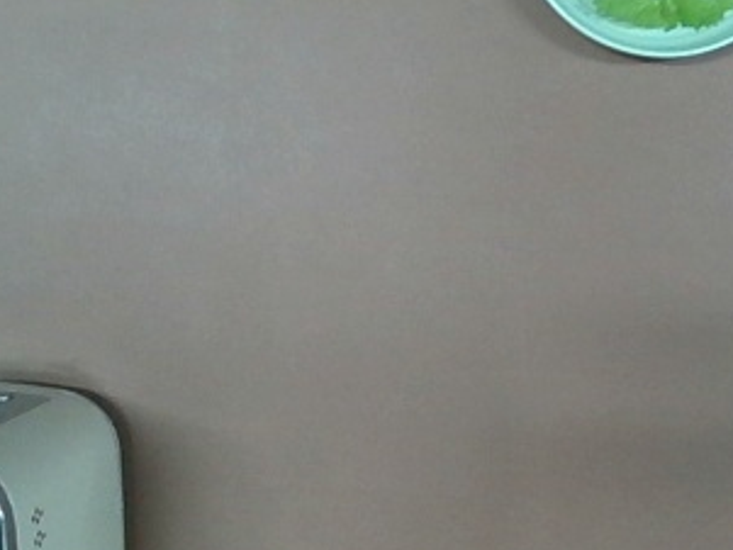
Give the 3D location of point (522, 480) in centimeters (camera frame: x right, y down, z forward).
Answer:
(11.0, 14.5, 65.3)

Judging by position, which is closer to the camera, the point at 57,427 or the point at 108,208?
the point at 57,427

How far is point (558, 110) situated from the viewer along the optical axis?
0.632m

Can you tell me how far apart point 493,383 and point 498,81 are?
0.206 m

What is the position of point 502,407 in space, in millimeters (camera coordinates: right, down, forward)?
(96, 93, 651)

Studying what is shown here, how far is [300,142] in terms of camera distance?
651 millimetres

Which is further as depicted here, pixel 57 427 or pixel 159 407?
pixel 159 407

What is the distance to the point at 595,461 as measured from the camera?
2.122ft

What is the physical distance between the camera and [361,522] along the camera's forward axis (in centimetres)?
66.8

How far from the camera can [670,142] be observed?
0.626 metres

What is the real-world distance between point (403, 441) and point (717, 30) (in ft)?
1.144

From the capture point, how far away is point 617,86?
0.627 m

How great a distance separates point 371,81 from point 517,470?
0.940ft

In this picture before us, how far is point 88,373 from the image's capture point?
26.74 inches

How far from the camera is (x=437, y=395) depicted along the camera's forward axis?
655 millimetres

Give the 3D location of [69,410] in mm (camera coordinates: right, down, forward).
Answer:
(-192, 89, 634)

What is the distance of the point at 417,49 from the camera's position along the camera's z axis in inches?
25.14

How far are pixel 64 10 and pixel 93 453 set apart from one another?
11.63 inches

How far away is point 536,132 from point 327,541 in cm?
32.2

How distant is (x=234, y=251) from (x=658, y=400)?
0.311 meters
